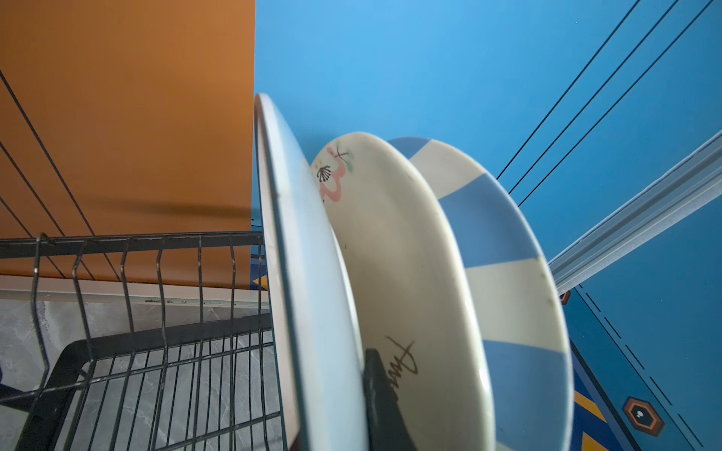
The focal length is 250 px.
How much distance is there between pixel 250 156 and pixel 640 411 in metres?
0.671

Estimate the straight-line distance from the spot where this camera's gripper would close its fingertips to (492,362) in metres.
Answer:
0.059

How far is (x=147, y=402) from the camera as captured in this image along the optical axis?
1.031 ft

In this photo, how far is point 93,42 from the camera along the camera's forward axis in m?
0.208

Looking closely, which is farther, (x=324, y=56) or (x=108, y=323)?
(x=108, y=323)

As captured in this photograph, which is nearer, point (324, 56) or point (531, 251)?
point (531, 251)

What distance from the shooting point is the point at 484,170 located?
106 mm

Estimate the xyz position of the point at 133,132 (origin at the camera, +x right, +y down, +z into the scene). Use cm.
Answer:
(-22.5, -8.3, 26.0)

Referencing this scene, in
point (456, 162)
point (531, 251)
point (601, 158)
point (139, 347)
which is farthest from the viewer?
point (601, 158)

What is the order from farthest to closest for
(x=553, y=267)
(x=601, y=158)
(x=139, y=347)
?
(x=553, y=267) > (x=601, y=158) > (x=139, y=347)

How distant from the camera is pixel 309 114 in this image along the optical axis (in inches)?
10.46

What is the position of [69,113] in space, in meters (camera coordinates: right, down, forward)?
(-0.270, -0.094, 0.242)

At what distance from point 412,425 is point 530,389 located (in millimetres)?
43

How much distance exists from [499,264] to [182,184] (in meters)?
0.341

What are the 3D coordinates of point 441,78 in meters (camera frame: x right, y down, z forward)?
(0.090, -0.132, 0.255)

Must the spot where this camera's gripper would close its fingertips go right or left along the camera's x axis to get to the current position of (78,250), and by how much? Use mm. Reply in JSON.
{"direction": "left", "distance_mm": 200}

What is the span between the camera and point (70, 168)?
279 millimetres

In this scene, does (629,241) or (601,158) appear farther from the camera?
(629,241)

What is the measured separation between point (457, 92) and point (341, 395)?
28.5cm

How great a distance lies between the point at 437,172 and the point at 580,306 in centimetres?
56.3

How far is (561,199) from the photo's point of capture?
395 mm

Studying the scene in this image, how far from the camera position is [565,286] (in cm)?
50.9

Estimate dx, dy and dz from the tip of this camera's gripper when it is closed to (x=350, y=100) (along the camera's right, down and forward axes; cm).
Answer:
(-0.1, -16.4, 16.6)

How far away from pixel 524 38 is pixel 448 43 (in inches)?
2.86

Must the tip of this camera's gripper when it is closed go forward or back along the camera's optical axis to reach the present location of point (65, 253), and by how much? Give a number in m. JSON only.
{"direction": "forward", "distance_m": 0.090}

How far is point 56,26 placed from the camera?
0.199m

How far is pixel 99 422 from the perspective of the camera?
0.960ft
